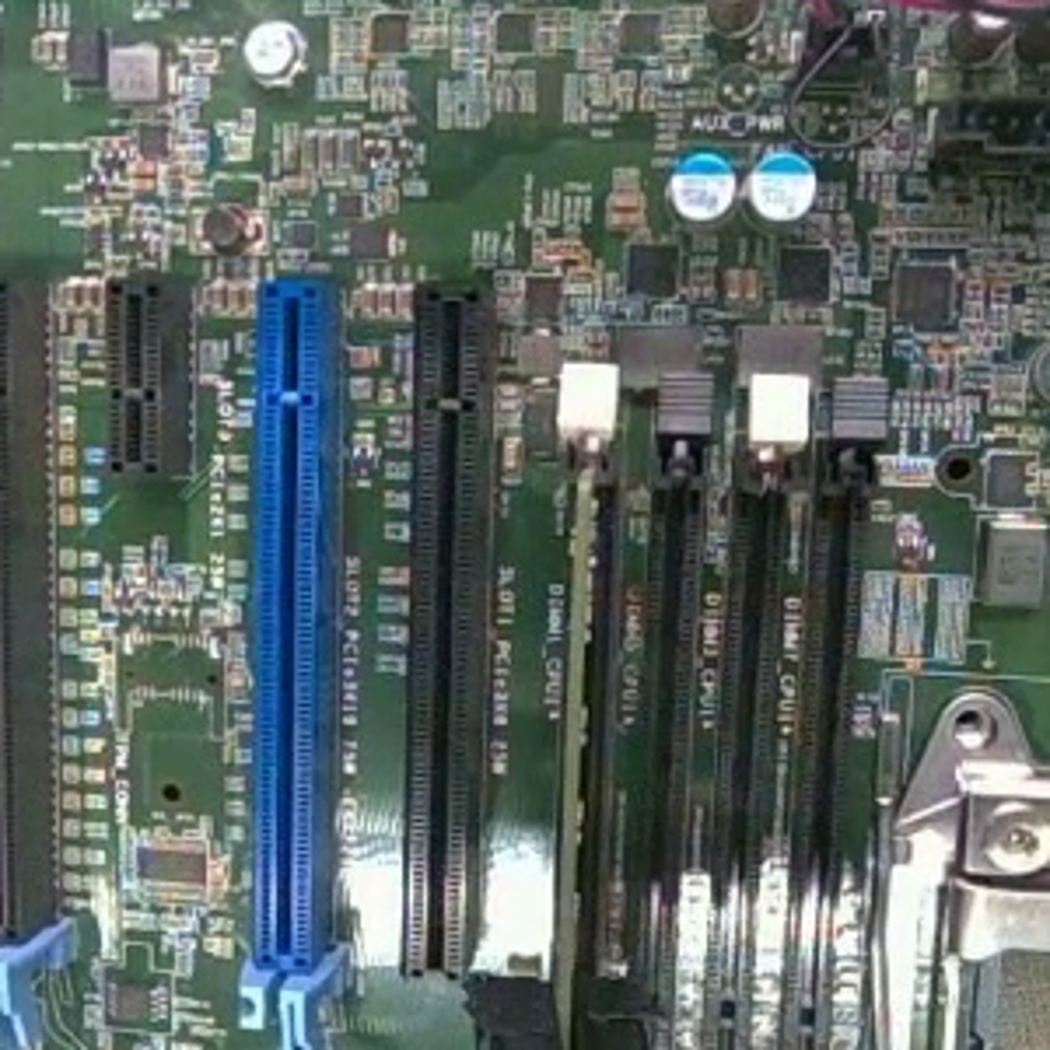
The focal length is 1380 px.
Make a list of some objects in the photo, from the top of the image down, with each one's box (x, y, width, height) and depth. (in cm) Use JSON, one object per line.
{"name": "black expansion slot", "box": [105, 273, 91, 207], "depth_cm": 17.7}
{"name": "black expansion slot", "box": [402, 287, 92, 689], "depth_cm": 17.3}
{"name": "black expansion slot", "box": [626, 374, 88, 613], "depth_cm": 15.9}
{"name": "black memory slot", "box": [578, 480, 48, 490], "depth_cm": 18.5}

